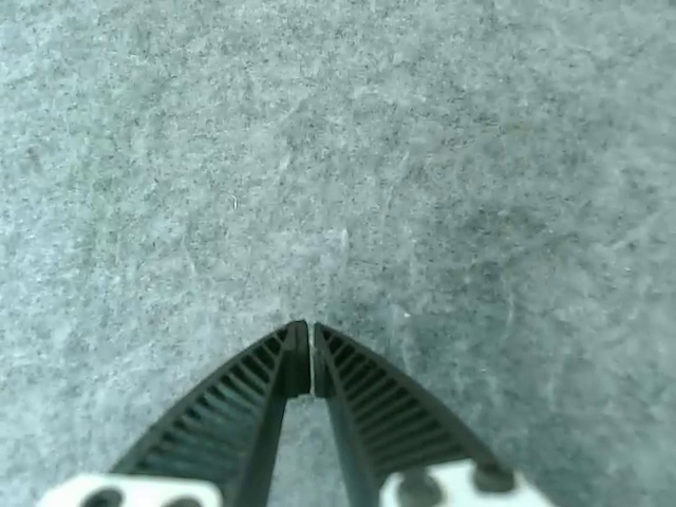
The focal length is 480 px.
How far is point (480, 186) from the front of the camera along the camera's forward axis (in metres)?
0.169

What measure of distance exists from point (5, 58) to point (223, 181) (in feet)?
0.358

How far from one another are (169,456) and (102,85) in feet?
0.517

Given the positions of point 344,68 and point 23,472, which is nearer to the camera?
point 23,472

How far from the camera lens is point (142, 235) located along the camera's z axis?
16.9cm

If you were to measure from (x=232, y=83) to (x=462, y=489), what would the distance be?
0.162 m

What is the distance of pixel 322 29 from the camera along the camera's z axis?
19.0cm

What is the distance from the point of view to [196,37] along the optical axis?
19.1cm

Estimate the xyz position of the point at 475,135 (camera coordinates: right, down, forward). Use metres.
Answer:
(0.051, -0.043, 0.174)

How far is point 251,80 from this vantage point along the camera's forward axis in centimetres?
18.5

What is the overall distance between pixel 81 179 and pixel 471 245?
0.142 metres

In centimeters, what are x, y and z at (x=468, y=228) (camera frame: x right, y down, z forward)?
(4.6, -0.9, 16.5)

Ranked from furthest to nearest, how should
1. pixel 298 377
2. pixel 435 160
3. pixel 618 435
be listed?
pixel 435 160
pixel 618 435
pixel 298 377

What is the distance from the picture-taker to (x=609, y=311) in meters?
0.155

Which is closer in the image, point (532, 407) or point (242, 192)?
point (532, 407)

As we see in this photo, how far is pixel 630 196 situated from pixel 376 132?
0.091 m

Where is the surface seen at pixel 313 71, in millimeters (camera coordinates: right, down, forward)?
(-9, -71, 185)

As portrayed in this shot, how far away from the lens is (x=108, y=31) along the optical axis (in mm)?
194

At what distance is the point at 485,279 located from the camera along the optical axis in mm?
159

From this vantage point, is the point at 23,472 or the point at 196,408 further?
the point at 23,472

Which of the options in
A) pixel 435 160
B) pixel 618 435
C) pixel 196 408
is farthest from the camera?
pixel 435 160

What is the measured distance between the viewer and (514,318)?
0.155 metres

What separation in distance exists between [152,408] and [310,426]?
1.99 inches
